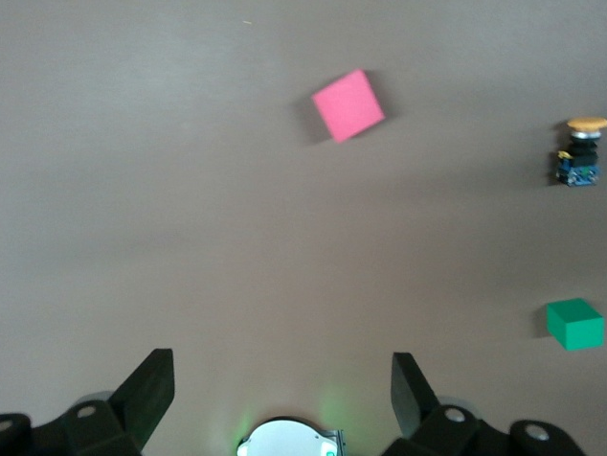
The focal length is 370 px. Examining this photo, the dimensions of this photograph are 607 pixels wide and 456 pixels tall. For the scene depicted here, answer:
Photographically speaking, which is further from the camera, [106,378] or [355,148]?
[106,378]

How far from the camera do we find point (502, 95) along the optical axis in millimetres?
452

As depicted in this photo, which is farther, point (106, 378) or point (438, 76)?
point (106, 378)

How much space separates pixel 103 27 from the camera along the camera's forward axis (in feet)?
1.48

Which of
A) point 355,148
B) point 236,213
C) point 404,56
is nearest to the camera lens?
point 404,56

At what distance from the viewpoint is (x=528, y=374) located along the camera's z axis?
60.4cm

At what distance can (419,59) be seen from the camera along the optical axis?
1.452 feet

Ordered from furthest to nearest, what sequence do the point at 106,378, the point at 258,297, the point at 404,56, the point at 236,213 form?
the point at 106,378 → the point at 258,297 → the point at 236,213 → the point at 404,56

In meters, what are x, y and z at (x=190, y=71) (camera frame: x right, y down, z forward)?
(-0.142, -0.195, 0.464)

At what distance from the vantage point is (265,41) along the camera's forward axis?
17.56 inches

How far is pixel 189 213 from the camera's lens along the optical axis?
1.755 ft

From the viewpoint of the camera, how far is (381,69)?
1.474ft

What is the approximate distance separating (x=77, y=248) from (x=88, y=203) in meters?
0.08

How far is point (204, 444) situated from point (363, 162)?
61.9 cm

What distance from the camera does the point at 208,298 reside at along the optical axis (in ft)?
1.93

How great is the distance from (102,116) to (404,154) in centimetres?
40.2

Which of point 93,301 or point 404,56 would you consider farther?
point 93,301

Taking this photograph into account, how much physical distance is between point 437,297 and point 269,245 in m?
0.27

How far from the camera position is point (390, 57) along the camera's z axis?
1.456ft

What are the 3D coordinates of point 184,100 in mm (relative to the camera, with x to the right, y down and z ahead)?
(-153, -164, 477)

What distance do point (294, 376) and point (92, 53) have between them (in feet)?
1.85

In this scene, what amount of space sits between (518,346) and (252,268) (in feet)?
1.45

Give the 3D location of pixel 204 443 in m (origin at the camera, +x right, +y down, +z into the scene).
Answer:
(-0.193, 0.418, 0.713)
